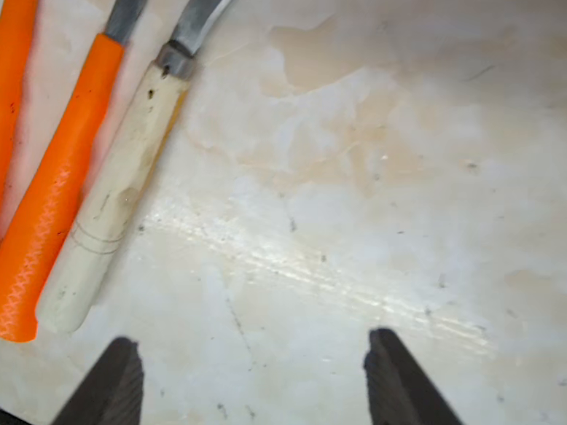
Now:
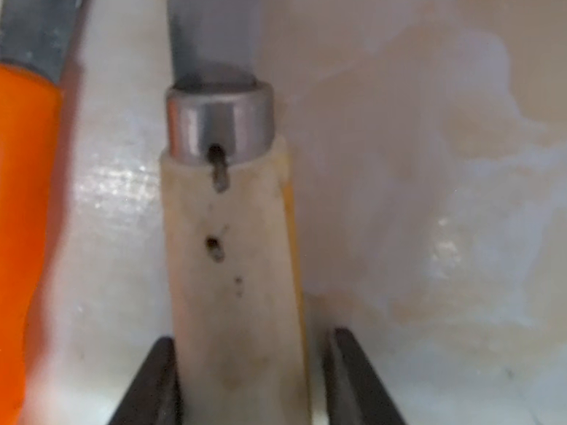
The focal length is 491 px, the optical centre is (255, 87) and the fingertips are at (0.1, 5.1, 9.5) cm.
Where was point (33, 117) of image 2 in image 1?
[112, 55]
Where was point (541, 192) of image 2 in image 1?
[294, 114]
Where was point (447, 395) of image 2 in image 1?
[255, 203]
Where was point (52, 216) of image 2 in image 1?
[110, 94]
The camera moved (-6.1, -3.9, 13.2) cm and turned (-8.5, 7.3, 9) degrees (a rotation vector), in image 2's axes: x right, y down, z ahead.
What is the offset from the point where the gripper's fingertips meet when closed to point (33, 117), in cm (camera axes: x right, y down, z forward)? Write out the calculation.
In image 1: (112, 55)
Lens distortion: small, but non-square pixels can throw off triangulation
Estimated depth ≈ 8.4 cm
Right of the camera = (x - centre x) · depth / focal length = (33 - 255) · 8.4 / 491 = -3.8 cm
Down from the camera = (y - centre y) · depth / focal length = (117 - 87) · 8.4 / 491 = 0.5 cm
From the fingertips = (right, down, depth) - fingertips = (-3.8, 0.5, 8.4) - (0.1, 5.1, 9.5) = (-3.9, -4.6, -1.1) cm
Between the fingers? no
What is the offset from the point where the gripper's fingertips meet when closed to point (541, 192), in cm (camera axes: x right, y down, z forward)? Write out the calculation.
In image 1: (294, 114)
Lens distortion: small
Without the rotation = (294, 114) rotated by (8.5, -7.3, -9) degrees = (230, 40)
Shift in x = 230 - 541 = -311 px
Pixels from centre = 230 - 255 = -25 px
Depth = (focal length · move right - pixels from centre · move ahead) / shift = (491 · (-6.1) - (-25) · 13.2) / (-311) = (-2995.1 - (-330)) / (-311) = -2665.1 / (-311) = 8.6 cm
Right of the camera = (x - centre x) · depth / focal length = (541 - 255) · 8.6 / 491 = 5.0 cm
Down from the camera = (y - centre y) · depth / focal length = (192 - 87) · 8.6 / 491 = 1.8 cm
From the fingertips = (right, down, depth) - fingertips = (5.0, 1.8, 8.6) - (0.1, 5.1, 9.5) = (4.9, -3.3, -0.9) cm
Between the fingers? no
